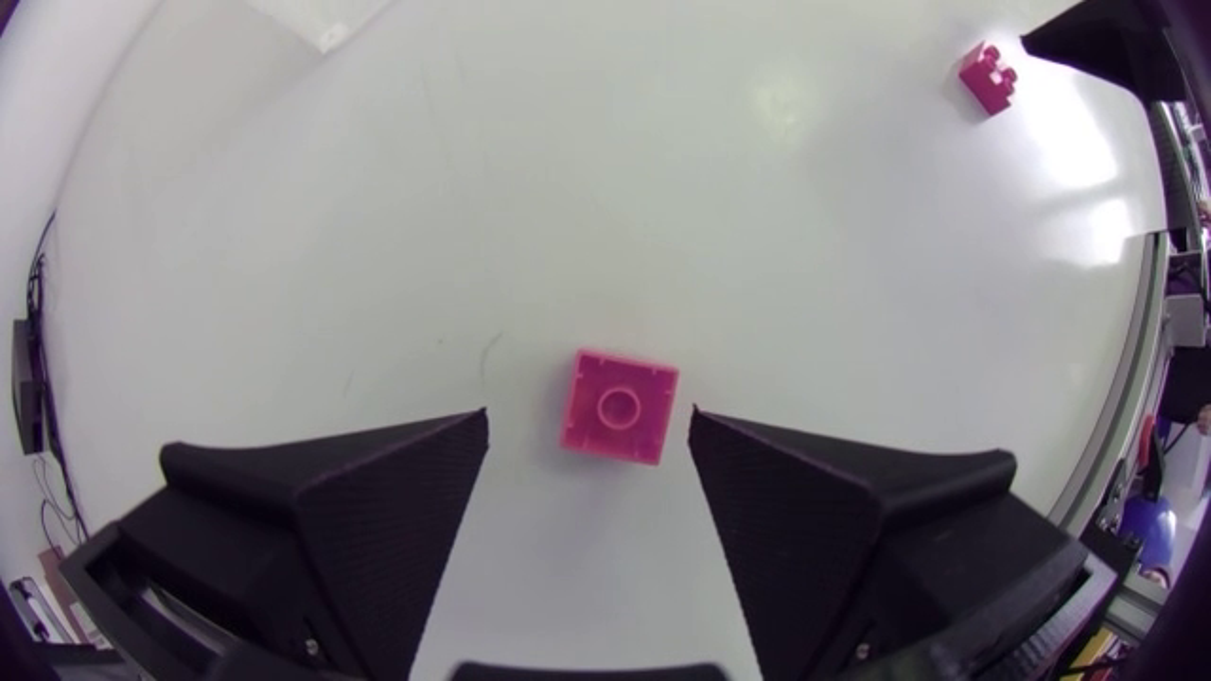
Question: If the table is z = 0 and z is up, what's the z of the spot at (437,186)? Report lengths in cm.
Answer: 0.0

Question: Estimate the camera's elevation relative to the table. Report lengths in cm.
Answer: 15.1

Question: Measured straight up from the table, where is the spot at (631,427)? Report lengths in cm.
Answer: 2.1

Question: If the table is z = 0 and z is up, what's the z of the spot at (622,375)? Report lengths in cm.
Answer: 1.9

